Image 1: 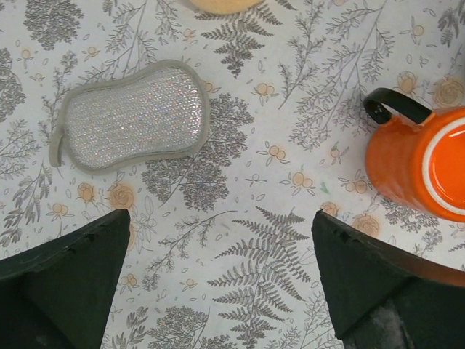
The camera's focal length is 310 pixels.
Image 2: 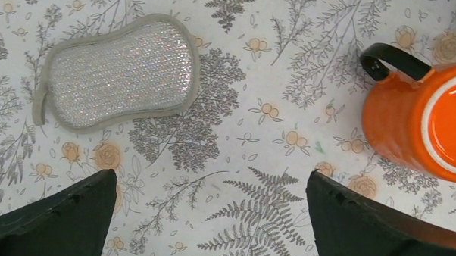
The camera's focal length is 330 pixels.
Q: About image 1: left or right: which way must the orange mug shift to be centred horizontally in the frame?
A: left
